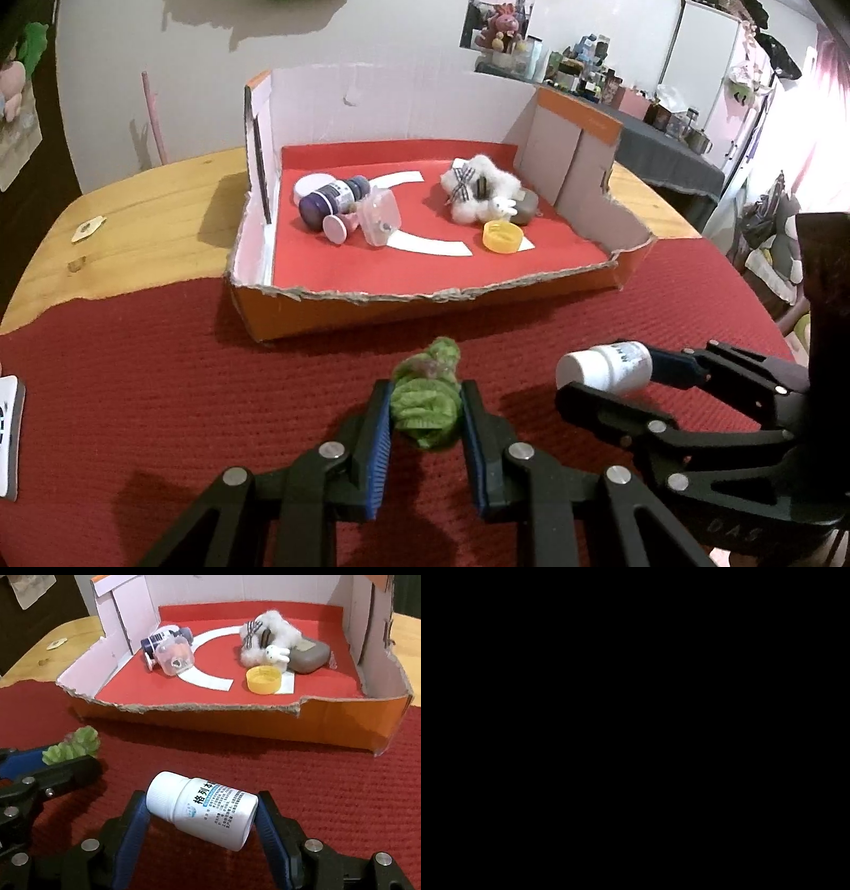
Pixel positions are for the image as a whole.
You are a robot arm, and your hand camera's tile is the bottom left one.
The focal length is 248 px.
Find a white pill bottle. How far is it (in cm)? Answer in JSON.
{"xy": [204, 808], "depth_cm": 9.9}
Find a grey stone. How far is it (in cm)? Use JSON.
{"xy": [310, 656], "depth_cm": 19.9}
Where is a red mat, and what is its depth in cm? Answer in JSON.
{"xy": [403, 798], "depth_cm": 11.9}
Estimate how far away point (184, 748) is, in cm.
18.3
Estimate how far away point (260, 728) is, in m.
0.155
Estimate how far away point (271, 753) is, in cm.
16.6
